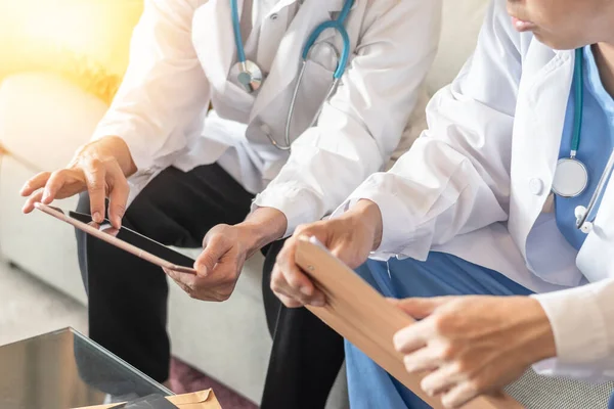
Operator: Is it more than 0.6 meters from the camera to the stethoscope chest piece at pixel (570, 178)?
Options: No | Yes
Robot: Yes
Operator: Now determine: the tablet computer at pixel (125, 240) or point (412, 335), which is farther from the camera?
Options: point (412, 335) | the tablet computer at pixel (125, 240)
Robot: the tablet computer at pixel (125, 240)
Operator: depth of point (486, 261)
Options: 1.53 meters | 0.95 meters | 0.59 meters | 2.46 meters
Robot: 1.53 meters
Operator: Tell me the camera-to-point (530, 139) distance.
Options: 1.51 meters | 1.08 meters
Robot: 1.51 meters
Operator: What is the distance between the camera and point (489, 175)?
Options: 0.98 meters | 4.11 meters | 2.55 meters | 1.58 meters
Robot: 1.58 meters
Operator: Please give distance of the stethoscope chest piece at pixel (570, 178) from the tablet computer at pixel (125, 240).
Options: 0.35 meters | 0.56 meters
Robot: 0.56 meters
